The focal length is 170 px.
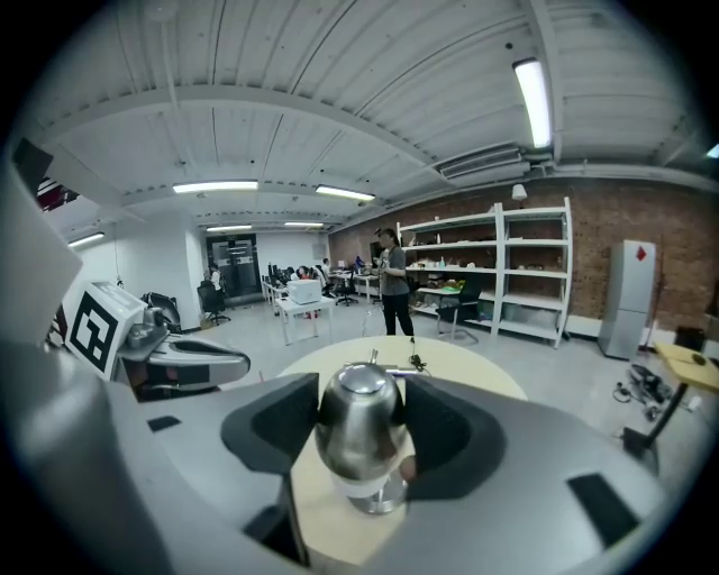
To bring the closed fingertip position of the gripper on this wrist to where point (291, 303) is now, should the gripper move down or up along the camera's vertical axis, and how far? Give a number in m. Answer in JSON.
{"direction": "down", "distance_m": 0.114}

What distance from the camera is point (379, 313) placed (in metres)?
3.764

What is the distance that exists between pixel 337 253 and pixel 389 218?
109.71 inches

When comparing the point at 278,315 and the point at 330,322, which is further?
the point at 278,315

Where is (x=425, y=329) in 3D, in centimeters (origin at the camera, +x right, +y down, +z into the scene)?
(109.5, 67.2, 274.7)

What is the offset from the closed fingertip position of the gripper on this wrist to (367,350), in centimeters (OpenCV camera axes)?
(4.4, 27.1, 76.6)

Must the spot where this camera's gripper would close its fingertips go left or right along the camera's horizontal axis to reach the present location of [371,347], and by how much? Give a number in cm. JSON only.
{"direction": "right", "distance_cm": 6.4}

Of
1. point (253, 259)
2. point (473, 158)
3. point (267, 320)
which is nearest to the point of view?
point (473, 158)

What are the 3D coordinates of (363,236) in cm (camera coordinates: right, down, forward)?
(7.6, -170.5, 519.6)

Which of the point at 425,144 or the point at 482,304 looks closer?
the point at 425,144

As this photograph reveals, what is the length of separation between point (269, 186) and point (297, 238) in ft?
9.774

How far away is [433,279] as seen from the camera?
3.254 metres

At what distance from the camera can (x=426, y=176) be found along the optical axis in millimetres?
2791

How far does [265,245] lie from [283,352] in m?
4.242

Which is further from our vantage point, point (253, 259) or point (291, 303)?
point (253, 259)

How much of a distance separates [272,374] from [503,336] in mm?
3274

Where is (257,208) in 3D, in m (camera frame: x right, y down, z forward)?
(-2.649, -2.109, 3.708)

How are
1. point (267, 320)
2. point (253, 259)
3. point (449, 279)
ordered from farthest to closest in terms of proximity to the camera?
1. point (253, 259)
2. point (267, 320)
3. point (449, 279)

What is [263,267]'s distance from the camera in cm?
517.9

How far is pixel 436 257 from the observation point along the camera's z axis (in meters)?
3.349

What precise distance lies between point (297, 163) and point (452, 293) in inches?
128.78

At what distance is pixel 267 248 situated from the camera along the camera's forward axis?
5171 mm

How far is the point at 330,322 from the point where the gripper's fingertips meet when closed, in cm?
206.2

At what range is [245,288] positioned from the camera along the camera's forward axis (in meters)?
5.232

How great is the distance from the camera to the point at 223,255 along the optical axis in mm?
4694

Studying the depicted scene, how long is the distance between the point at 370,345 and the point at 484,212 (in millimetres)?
3192

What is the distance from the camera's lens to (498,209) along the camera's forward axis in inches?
74.19
